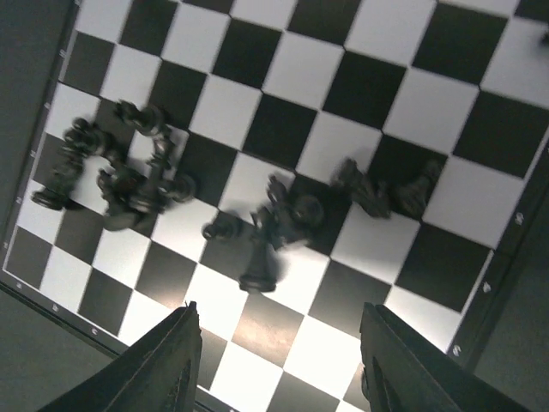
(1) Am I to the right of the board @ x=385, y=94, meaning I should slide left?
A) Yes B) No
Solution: B)
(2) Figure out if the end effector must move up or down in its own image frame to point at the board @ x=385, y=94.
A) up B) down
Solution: A)
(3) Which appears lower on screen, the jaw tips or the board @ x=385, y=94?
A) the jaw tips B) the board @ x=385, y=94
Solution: A)
